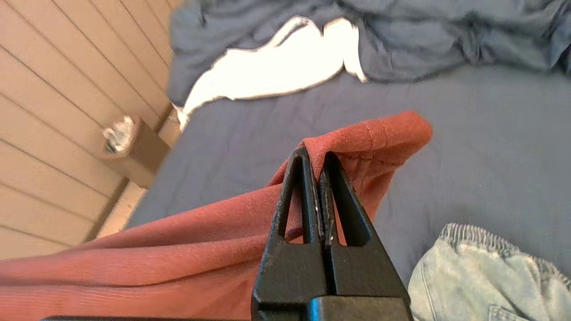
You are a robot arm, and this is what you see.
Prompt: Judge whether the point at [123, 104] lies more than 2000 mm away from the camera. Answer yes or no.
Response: No.

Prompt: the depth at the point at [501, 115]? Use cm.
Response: Roughly 54.4 cm from the viewpoint.

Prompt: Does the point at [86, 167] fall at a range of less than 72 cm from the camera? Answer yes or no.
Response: No.

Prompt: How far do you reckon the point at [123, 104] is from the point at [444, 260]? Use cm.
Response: 131.9 cm

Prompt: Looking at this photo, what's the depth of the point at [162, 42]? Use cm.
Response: I'd say 139.2 cm.

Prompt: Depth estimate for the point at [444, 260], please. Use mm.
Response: Roughly 394 mm.

